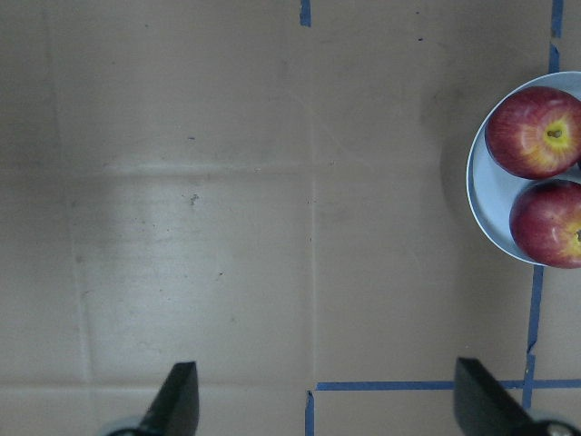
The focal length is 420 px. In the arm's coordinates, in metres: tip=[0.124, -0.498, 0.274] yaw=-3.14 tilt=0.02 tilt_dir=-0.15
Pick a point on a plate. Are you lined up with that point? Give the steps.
Plate: at (482, 199)
Spot straight below the gripper: (311, 249)
Error right in the image ≈ 0.166 m
Error up in the image ≈ 0.048 m
Image right, in the arm's axes = (cos(yaw), sin(yaw)) = (cos(-3.14), sin(-3.14)) = (-1.000, -0.002)
Image up, in the arm's axes = (-sin(yaw), cos(yaw)) = (0.002, -1.000)
Move = error right × image right + error up × image up = 0.166 × (-1.000, -0.002) + 0.048 × (0.002, -1.000) = (-0.166, -0.048) m
New position = tip + move = (0.124, -0.498) + (-0.166, -0.048) = (-0.042, -0.546) m
Length of the move = √((-0.166)² + (-0.048)²) = 0.173 m
Lined up (within 0.02 m)? 0.173 ≥ 0.02, so no
